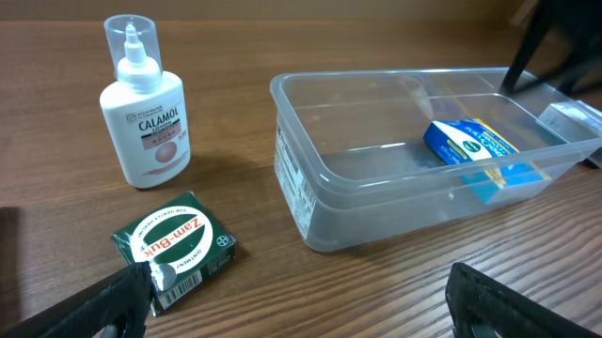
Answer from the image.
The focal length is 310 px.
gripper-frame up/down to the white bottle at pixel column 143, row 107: 1.7 centimeters up
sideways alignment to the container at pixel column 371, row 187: 4.3 centimeters right
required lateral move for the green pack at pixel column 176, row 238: left
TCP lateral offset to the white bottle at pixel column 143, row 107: 11.3 centimeters left
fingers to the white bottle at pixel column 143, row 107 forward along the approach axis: 14.4 centimeters
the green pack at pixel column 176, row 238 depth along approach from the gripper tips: 10.1 centimeters
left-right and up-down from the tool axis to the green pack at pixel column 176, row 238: 8.9 centimeters left; 6.6 centimeters down
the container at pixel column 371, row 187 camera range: 18.7 centimeters
